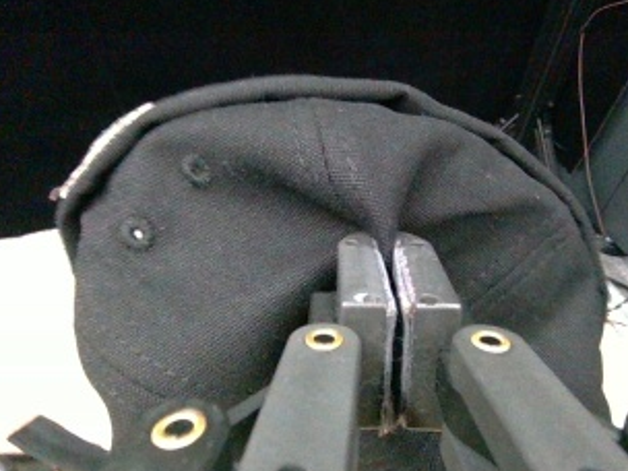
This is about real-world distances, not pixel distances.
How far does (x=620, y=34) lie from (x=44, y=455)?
145.5cm

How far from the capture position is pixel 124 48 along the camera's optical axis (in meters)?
0.914

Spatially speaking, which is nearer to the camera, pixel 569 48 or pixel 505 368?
pixel 505 368

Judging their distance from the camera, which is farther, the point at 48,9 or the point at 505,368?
the point at 48,9

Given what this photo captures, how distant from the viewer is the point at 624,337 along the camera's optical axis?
118.3 cm

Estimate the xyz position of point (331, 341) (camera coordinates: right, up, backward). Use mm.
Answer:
(3, -17, -74)

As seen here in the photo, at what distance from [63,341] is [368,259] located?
18.68 inches

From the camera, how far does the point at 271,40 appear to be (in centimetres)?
100.3

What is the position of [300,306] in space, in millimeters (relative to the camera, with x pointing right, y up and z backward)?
(-3, -16, -103)

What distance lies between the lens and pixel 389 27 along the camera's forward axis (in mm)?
1073

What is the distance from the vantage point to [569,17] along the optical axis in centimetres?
114.0

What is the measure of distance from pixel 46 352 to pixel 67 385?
0.050 meters

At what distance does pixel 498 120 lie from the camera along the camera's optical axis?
1.415 meters

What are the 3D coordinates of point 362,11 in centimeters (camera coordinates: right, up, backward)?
(11.3, 51.5, -102.1)

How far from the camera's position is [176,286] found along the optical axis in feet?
0.357

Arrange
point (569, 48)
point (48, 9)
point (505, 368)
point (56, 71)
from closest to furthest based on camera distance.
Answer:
point (505, 368)
point (48, 9)
point (56, 71)
point (569, 48)

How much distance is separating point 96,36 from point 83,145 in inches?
10.23

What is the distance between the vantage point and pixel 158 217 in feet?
0.370

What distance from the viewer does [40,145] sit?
1002 mm

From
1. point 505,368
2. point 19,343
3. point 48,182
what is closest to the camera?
point 505,368

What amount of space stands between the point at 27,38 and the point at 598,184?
4.903 ft

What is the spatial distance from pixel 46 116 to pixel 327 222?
1054mm
